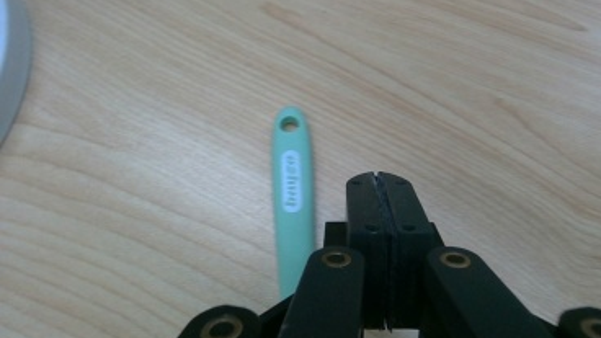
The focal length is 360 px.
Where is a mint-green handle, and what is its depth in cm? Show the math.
Pixel: (291, 154)
Endpoints: (275, 202), (312, 201)
Span in the image = √((312 − 275)² + (202 − 201)²) = 37 px
Real span ≈ 1.4 cm
Distance from the camera = focal length × real span / span in the image = 360 × 1.4 / 37 = 13.6 cm
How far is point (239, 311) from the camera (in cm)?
6.0
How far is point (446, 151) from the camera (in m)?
0.145
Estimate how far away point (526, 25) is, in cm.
16.8
